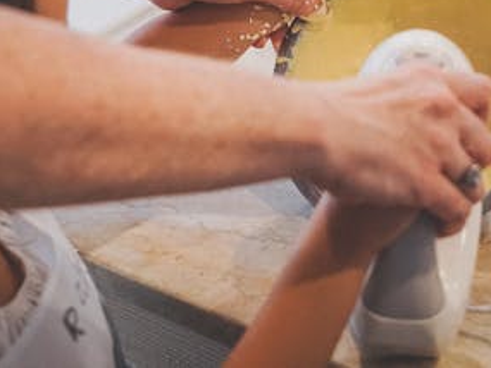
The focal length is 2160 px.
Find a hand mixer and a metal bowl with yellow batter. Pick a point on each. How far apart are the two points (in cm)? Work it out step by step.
Hand mixer: at (419, 255), depth: about 132.4 cm
Metal bowl with yellow batter: at (466, 21), depth: about 149.5 cm
Offset in the image plane: about 14.2 cm
Depth offset = 149.5 - 132.4 = 17.1 cm
Total distance = sqrt(offset in the image plane^2 + depth offset^2) = sqrt(14.2^2 + 17.1^2) = 22.2 cm
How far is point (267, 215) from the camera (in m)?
1.483
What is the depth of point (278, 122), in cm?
121.6
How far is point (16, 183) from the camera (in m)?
1.157
